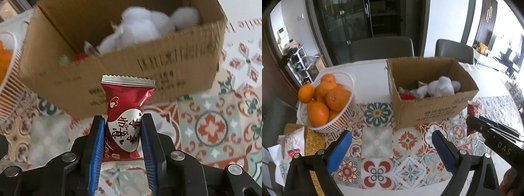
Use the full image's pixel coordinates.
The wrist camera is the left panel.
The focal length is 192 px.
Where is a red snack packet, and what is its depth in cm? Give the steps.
Pixel: (125, 109)
Opposite edges: (128, 76), (128, 160)
Apparent size = 160 − 76 = 84 px
True size ≈ 5.5 cm
Distance from the camera = focal length × true size / apparent size = 192 × 5.5 / 84 = 12.6 cm
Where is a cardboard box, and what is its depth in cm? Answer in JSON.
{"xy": [149, 68], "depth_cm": 20.3}
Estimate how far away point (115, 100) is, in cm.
11.8
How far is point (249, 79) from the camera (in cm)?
26.2
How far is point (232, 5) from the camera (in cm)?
34.6
